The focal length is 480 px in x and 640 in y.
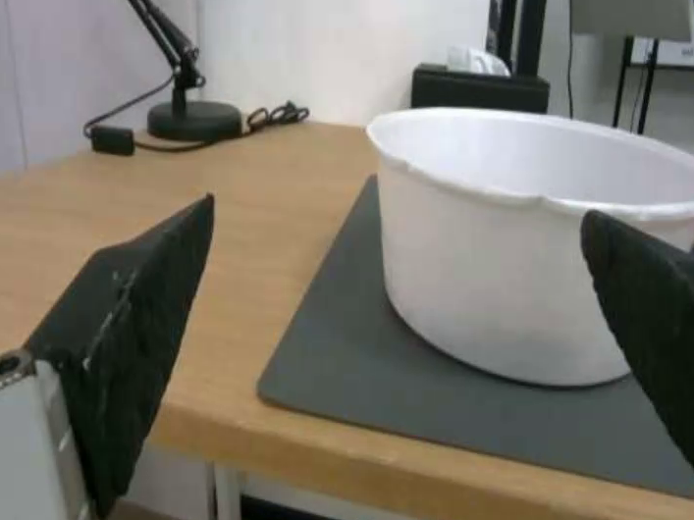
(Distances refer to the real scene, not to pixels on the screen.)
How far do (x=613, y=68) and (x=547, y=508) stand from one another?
2926 mm

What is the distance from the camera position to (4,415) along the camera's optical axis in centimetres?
7.0

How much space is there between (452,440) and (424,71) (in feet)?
1.748

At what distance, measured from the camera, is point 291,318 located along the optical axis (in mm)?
343

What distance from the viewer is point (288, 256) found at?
421mm

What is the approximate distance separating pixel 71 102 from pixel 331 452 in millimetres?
961

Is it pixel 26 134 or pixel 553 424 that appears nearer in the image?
pixel 553 424

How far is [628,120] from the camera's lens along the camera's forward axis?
2629 mm

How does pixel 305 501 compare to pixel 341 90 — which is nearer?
pixel 341 90

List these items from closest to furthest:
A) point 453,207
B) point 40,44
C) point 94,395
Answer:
1. point 94,395
2. point 453,207
3. point 40,44

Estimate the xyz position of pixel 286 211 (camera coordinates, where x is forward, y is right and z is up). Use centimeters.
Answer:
(50.7, -6.4, 3.9)

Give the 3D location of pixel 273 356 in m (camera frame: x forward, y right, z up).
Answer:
(0.303, -0.046, -0.045)

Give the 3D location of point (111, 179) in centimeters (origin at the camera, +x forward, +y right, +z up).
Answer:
(55.9, -27.4, 7.2)

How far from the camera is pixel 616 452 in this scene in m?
0.247

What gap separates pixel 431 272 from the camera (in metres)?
0.283

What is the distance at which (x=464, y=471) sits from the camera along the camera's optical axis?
24.4 cm

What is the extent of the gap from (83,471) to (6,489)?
0.73 inches

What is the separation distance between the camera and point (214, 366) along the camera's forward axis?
0.987ft

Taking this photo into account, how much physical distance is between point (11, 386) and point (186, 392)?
0.217 metres

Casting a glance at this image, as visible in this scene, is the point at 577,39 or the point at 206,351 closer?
the point at 206,351

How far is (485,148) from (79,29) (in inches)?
33.85

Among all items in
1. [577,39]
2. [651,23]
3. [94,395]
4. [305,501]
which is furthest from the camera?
[577,39]

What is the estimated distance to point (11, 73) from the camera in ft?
3.226
